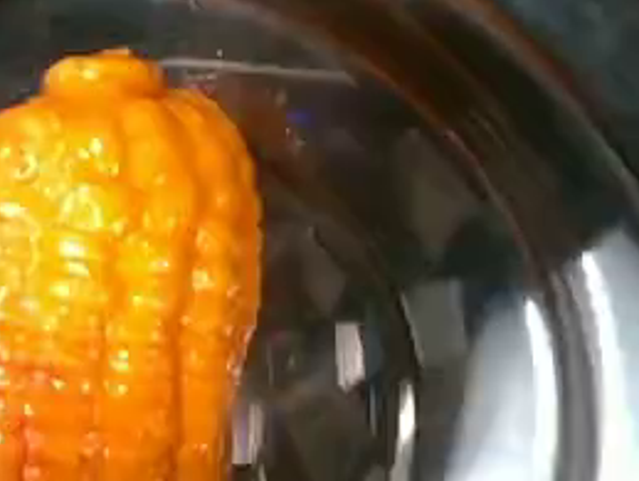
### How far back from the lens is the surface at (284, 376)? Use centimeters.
Somewhere near 20.7 cm.

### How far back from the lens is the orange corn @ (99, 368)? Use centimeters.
Somewhere near 11.3 cm.

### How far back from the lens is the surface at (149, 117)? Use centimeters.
Somewhere near 12.0 cm.

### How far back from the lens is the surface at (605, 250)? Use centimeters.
Somewhere near 17.3 cm.

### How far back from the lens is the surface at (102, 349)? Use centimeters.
Somewhere near 11.3 cm.

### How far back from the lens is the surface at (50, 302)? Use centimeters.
Somewhere near 11.2 cm.

